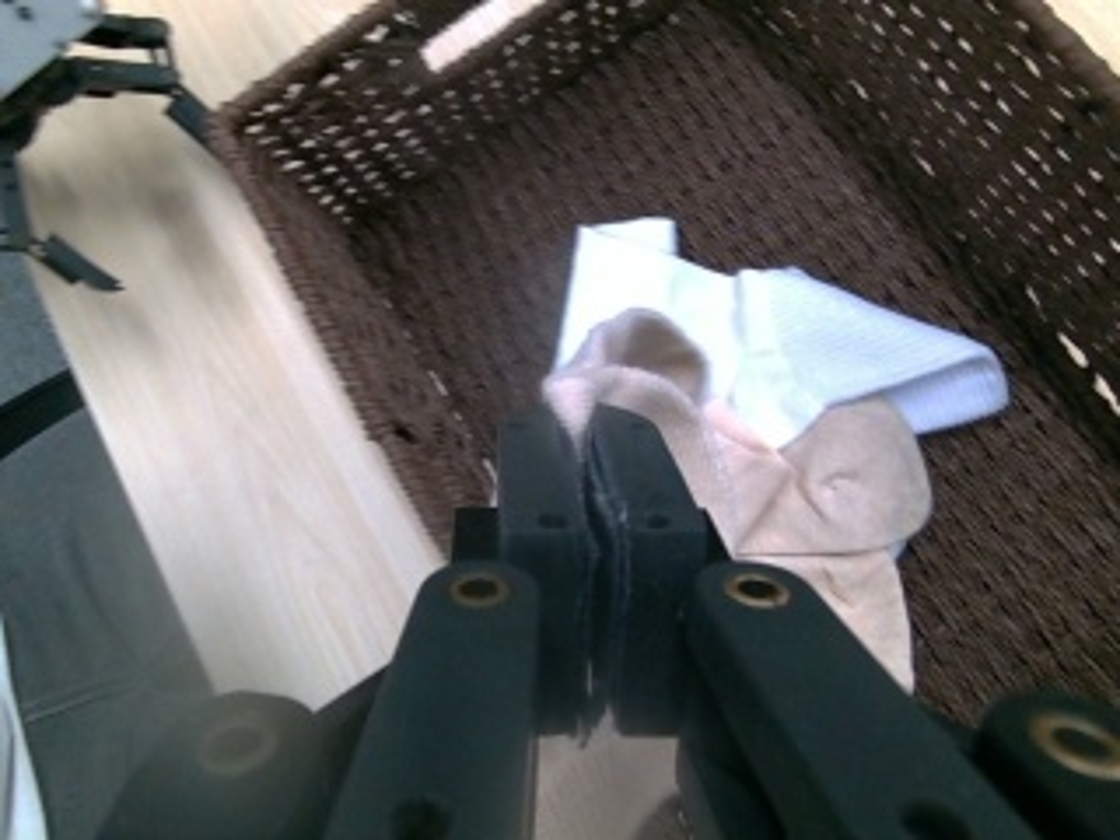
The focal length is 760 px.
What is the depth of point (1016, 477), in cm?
31.9
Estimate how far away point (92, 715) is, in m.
0.468
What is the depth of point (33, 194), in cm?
46.1
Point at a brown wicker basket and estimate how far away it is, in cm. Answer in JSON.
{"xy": [897, 145], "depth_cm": 34.6}
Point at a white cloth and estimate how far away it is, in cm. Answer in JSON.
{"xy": [806, 348], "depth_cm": 32.7}
